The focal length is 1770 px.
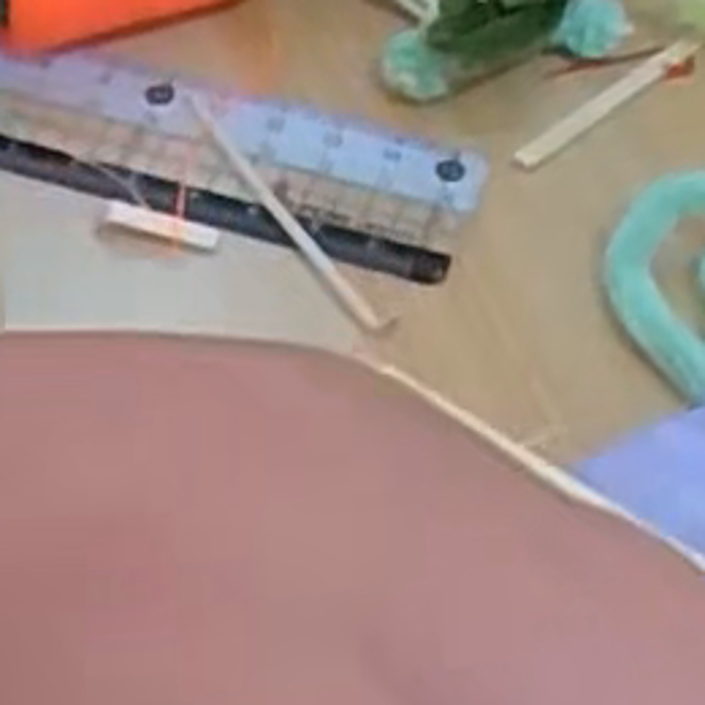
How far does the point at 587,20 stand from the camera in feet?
0.99

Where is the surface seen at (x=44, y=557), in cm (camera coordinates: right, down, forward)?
(-1.7, 1.1, 9.9)

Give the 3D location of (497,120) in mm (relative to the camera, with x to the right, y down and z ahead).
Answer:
(24, -38, 294)

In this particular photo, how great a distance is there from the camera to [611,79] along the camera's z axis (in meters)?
0.30

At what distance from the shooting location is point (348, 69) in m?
0.31

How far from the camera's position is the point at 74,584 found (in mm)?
98

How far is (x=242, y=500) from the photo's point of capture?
100 mm

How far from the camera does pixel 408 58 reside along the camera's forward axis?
29.5cm

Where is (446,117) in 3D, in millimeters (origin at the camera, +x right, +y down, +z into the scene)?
(16, -39, 292)

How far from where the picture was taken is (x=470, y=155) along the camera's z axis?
0.29 meters

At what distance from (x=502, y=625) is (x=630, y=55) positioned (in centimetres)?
21.5

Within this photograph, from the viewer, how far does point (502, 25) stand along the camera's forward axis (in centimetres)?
29.3

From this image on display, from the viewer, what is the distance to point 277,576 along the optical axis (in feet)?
0.33
